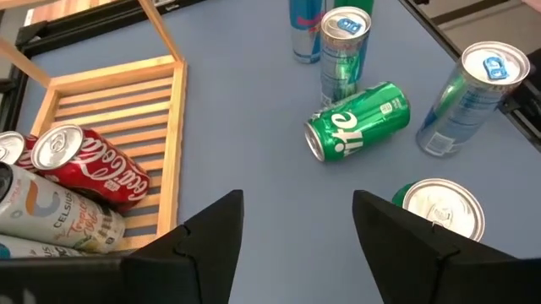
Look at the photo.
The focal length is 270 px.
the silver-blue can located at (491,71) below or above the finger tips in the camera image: above
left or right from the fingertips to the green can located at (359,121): right
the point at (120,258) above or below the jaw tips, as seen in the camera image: below
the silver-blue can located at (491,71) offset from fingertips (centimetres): right 18.1, up 4.3, forward 15.2
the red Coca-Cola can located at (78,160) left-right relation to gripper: left
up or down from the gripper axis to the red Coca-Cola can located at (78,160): down
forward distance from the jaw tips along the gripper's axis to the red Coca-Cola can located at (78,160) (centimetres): 15.8
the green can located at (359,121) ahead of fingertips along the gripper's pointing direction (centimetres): 21.5
